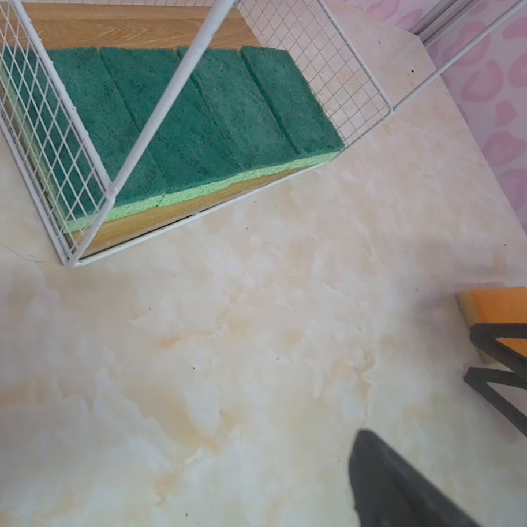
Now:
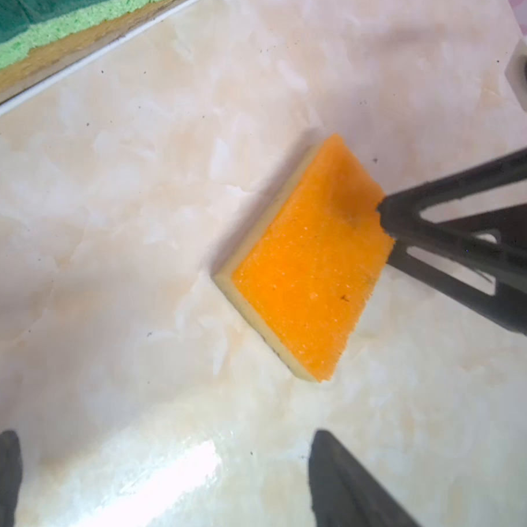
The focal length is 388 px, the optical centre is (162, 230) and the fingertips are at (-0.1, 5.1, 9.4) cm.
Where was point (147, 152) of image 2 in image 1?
[277, 251]
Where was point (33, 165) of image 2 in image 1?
[220, 244]
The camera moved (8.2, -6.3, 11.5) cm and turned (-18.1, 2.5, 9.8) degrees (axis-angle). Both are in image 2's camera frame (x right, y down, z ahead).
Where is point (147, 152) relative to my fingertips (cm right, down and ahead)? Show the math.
Same point in image 1: (277, 251)
Lens distortion: small
Without the rotation = (277, 251) rotated by (18.1, -2.5, -9.8) degrees = (254, 108)
Parallax in x = 254 - 147 = 107 px
Pixels from centre = 254 - 162 = 92 px
Depth = (focal length * move right - pixels from centre * move ahead) / parallax = (388 * 8.2 - 92 * 11.5) / 107 = (3181.6 - 1058) / 107 = 2123.6 / 107 = 19.8 cm
Right of the camera: about -0.7 cm
Down from the camera: about -3.7 cm
Offset = (right, down, depth) - fingertips = (-0.7, -3.7, 19.8) - (-0.1, 5.1, 9.4) = (-0.6, -8.8, 10.4) cm
Between the fingers? no
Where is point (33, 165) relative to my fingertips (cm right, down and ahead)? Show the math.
Same point in image 1: (220, 244)
Lens distortion: small
Without the rotation = (220, 244) rotated by (18.1, -2.5, -9.8) degrees = (196, 110)
Parallax in x = 196 - 33 = 163 px
Pixels from centre = 196 - 162 = 34 px
Depth = (focal length * move right - pixels from centre * move ahead) / parallax = (388 * 8.2 - 34 * 11.5) / 163 = (3181.6 - 391) / 163 = 2790.6 / 163 = 17.1 cm
Right of the camera: about -5.6 cm
Down from the camera: about -2.7 cm
Offset = (right, down, depth) - fingertips = (-5.6, -2.7, 17.1) - (-0.1, 5.1, 9.4) = (-5.5, -7.8, 7.7) cm
Between the fingers? no
